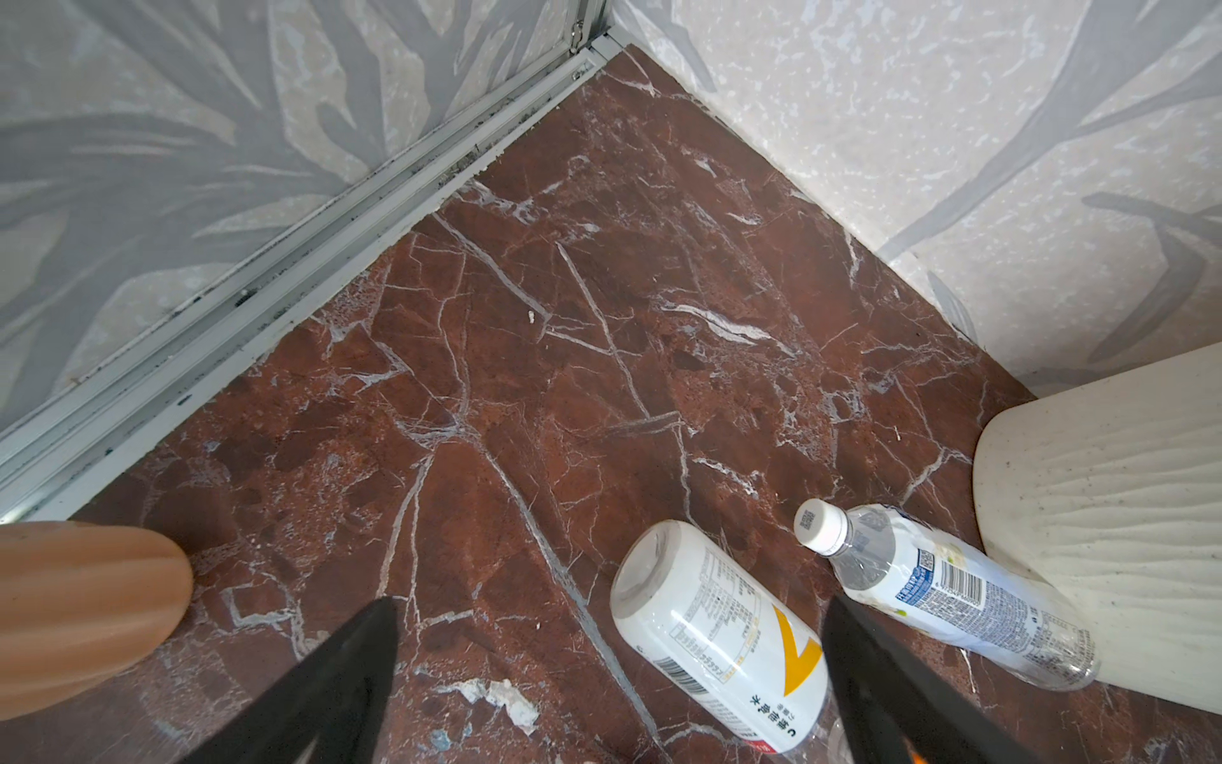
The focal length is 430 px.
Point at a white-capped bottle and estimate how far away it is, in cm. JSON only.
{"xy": [905, 568], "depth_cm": 26.2}
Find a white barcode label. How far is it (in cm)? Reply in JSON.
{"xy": [672, 670], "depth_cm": 21.2}
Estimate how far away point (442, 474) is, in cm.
25.2
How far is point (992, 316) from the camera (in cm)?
44.7
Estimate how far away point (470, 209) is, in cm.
31.1
